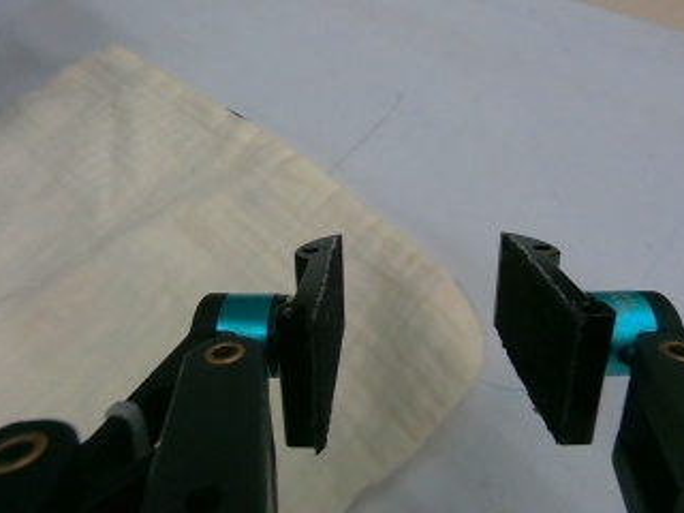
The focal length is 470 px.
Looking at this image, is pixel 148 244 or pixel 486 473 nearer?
pixel 486 473

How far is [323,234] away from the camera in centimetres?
19.1

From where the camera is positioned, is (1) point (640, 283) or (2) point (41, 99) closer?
(1) point (640, 283)

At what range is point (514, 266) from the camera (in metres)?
0.095

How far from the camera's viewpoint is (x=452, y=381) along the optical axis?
15.0cm

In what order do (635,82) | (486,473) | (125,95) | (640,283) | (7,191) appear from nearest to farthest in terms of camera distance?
(486,473) < (640,283) < (635,82) < (7,191) < (125,95)

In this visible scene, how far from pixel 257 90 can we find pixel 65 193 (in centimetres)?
10.6

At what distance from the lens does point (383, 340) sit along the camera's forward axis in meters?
0.162

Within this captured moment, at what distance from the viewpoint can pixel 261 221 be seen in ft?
0.656

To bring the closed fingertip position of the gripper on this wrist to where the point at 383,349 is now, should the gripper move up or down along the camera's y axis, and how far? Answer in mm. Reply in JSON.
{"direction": "down", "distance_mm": 26}

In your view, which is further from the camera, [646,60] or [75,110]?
[75,110]

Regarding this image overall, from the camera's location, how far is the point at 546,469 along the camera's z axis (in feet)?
0.434

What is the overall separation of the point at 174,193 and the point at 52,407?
0.321 ft

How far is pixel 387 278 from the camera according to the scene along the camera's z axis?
17.4 centimetres

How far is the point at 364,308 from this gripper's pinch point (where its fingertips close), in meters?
0.060

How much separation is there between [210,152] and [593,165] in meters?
0.172

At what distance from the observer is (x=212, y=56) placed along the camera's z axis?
0.270 meters

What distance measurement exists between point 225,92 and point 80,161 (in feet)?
0.263

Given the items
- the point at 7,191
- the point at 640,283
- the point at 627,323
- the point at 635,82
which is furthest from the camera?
the point at 7,191

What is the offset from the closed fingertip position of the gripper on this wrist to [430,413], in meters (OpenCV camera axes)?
(0.012, 0.044, 0.035)

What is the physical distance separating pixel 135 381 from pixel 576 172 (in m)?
0.188

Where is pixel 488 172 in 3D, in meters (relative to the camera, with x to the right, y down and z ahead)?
(0.062, -0.036, 0.192)

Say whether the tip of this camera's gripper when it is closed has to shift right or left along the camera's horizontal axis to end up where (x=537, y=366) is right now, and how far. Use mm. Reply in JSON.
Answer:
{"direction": "right", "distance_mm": 19}

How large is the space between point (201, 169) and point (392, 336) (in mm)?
123

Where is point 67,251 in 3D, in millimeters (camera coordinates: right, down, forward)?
(-119, -2, 210)

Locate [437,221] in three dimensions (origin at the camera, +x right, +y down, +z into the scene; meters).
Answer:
(0.038, -0.014, 0.184)

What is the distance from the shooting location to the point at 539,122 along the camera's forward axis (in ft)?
0.661
